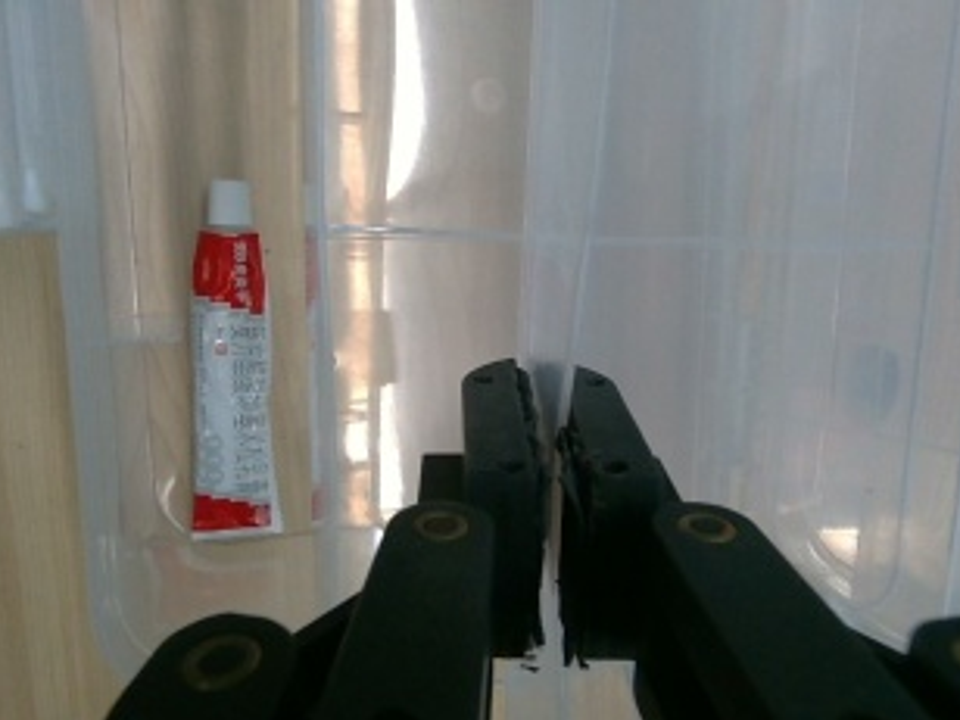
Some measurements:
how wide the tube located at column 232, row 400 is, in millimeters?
26 mm wide.
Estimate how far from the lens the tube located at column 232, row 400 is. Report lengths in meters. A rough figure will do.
0.25 m or so.
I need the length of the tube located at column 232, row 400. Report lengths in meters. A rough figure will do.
Looks like 0.13 m.
